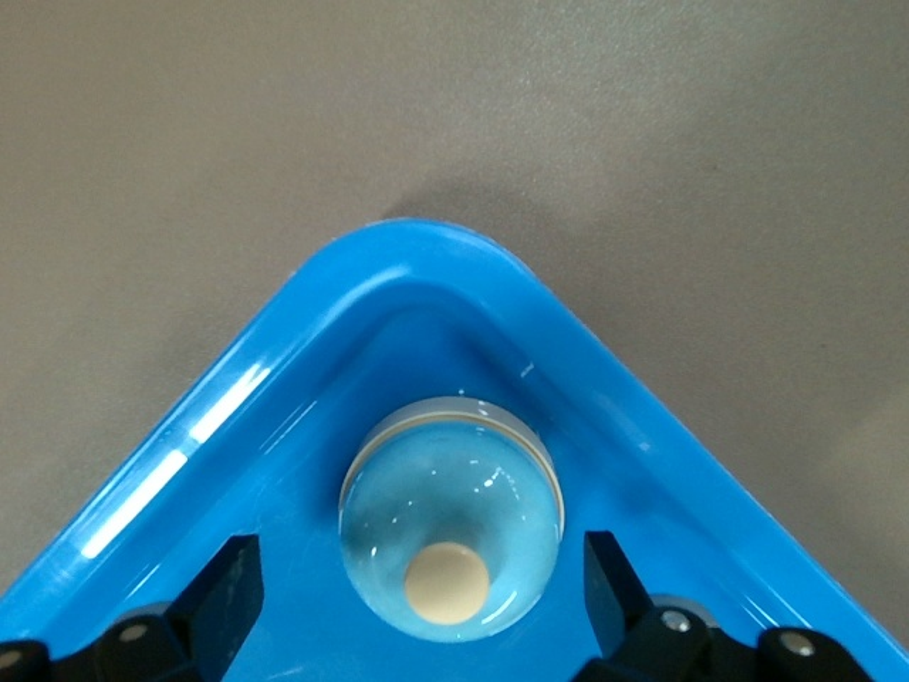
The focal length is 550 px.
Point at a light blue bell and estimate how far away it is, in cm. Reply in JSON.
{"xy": [452, 546], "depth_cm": 12.5}
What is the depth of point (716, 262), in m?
0.15
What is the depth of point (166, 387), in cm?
16.4
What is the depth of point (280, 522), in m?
0.17
